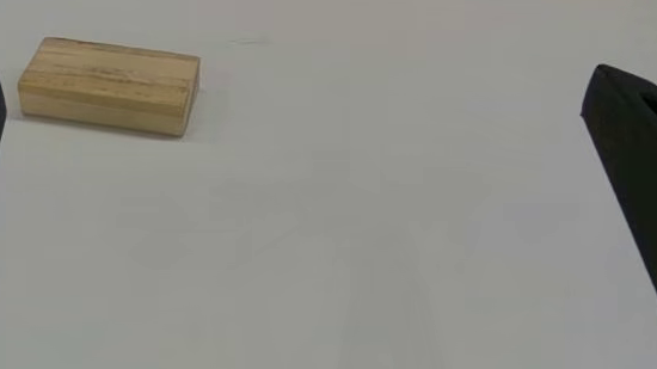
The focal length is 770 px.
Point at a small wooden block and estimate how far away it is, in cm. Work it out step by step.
Position in the image: (109, 85)
Endpoints: (23, 73), (195, 99)
Apparent span = √((195 − 23)² + (99 − 73)²) = 174 px
Actual span ≈ 6.3 cm
Depth = focal length × actual span / apparent span = 770 × 6.3 / 174 = 27.9 cm
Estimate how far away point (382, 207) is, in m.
0.255
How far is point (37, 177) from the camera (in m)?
0.258
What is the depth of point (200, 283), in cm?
22.8
